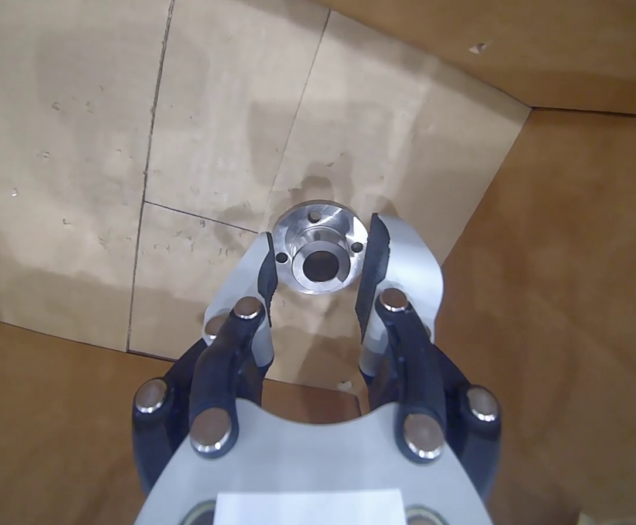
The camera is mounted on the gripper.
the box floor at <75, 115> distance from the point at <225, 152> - 2.7 in.
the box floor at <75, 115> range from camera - 4.7 in.
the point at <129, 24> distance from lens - 4.1 in.
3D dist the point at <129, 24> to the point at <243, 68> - 1.9 in.
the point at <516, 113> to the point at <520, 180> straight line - 1.4 in.
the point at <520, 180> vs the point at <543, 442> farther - The point at <520, 180>.
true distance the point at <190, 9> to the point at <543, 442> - 8.4 in.
